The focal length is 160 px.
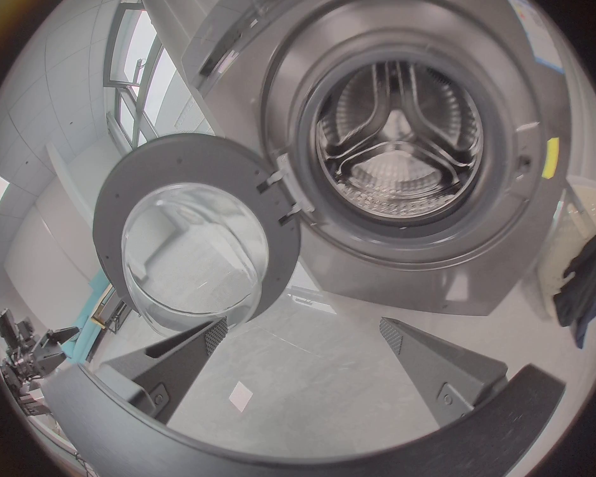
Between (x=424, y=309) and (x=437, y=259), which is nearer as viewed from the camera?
(x=437, y=259)

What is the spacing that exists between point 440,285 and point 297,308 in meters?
0.526

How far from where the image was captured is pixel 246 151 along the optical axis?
0.860ft

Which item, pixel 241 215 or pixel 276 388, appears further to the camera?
pixel 276 388

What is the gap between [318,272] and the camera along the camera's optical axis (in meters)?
0.540

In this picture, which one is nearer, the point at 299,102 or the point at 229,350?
the point at 299,102

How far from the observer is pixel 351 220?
1.127 ft

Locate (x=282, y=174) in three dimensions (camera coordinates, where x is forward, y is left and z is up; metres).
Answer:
(0.303, 0.030, 0.122)

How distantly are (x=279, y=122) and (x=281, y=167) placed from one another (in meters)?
0.087

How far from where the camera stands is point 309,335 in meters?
0.551

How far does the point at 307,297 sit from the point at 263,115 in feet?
2.126

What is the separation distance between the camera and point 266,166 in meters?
0.282

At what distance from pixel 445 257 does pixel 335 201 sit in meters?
0.255

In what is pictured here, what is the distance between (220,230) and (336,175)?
0.431 m

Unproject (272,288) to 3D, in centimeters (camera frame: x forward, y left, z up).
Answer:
(39.4, 6.2, -12.4)

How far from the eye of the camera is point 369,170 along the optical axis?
49.8 centimetres

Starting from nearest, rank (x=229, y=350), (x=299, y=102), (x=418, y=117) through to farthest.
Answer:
(x=299, y=102) → (x=418, y=117) → (x=229, y=350)

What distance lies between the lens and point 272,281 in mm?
383

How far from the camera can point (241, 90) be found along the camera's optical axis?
208mm

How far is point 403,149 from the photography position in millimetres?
396

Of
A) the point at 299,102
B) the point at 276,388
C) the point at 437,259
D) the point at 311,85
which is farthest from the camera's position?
the point at 276,388

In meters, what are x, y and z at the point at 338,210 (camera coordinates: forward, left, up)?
(0.342, -0.086, 0.059)

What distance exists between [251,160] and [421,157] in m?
0.470
